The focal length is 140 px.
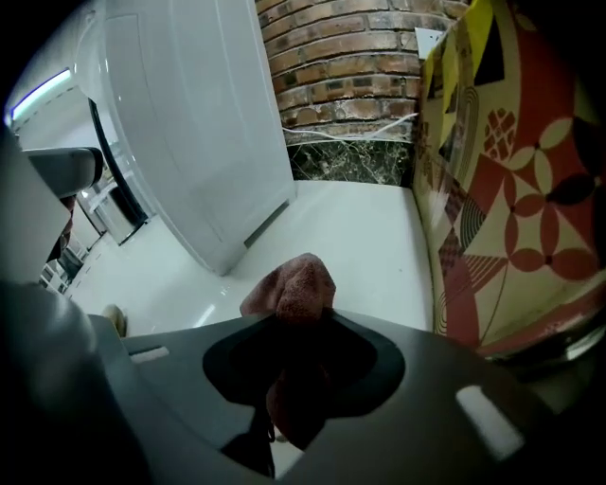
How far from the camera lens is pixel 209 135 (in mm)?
153

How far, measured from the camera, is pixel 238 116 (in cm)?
17.7

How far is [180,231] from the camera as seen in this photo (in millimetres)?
155

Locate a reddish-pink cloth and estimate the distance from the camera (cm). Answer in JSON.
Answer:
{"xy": [294, 289], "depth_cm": 8.7}

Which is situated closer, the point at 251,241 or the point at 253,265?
the point at 253,265

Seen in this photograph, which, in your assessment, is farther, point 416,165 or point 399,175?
point 399,175

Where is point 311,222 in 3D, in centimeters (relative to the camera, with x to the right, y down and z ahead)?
(1.3, -3.4, 29.7)

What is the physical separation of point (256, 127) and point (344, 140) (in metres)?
0.243

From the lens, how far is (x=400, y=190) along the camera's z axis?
0.332 meters

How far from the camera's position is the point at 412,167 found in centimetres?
30.0

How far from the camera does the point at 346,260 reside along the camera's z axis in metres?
0.211

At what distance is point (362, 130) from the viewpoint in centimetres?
31.6

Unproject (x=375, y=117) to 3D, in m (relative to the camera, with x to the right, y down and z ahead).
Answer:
(0.179, -0.307, 0.279)

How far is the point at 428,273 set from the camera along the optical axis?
0.162 meters

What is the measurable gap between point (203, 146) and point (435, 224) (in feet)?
1.140

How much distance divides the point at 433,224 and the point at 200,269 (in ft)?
1.386

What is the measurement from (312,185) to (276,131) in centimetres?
20.6

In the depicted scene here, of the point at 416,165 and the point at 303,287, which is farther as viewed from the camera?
the point at 416,165
